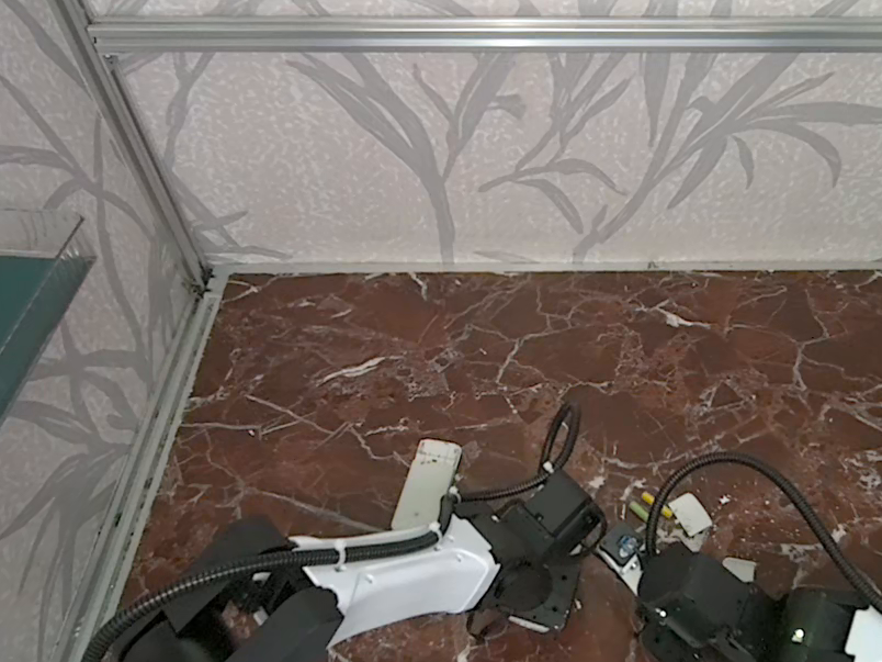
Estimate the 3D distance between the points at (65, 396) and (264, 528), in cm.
62.7
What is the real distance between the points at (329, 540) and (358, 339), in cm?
66.5
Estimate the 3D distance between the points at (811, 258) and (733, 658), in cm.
82.3
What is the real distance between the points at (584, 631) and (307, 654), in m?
0.487
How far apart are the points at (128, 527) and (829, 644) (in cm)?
83.2
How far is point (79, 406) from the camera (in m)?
0.999
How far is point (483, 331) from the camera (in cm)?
118.0
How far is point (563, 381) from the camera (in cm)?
111.3
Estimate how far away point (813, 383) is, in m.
1.120
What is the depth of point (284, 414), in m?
1.086
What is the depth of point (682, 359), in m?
1.143
